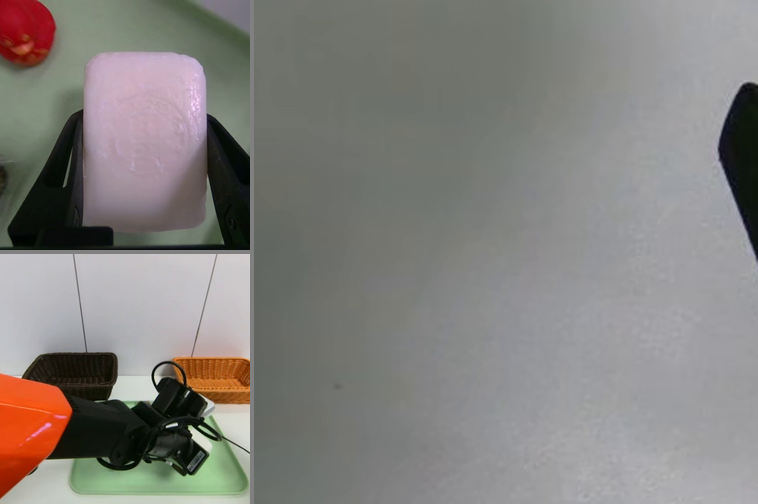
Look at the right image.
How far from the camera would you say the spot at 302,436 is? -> The camera is 23.4cm from the spot at 302,436.
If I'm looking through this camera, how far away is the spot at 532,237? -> Roughly 23.0cm.
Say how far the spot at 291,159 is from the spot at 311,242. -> It comes to 1.8cm.
